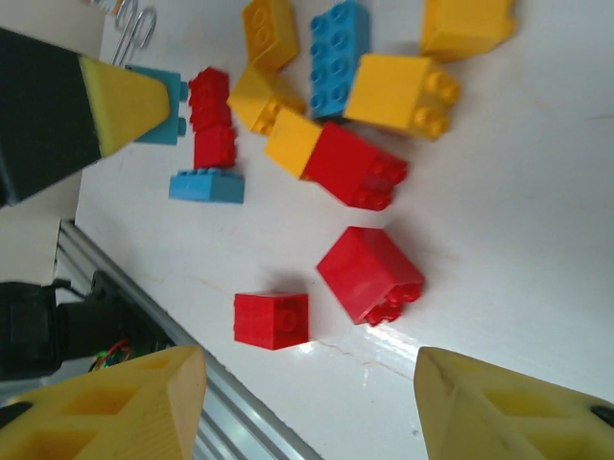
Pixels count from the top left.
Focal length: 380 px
(1) What move in the gripper's own frame would carry the fingertips to the yellow lego at pixel (404, 95) (metres)?
Solution: Right 0.043 meters, up 0.050 meters, forward 0.111 meters.
(2) if the hand moves 0.16 meters straight ahead, does it still fall short of the red lego at pixel (366, 270)
Solution: No.
(3) Looking down the gripper's axis, how far ahead of the tips is the blue lego at pixel (207, 186) (metres)?
Solution: 0.194 meters.
(4) Q: lateral offset of the red lego at pixel (366, 270) from the end effector's fingertips. (Unit: metres)
Solution: Right 0.027 meters.
(5) Do we move right or left to line up with the blue lego at pixel (207, 186)?
Solution: Left.
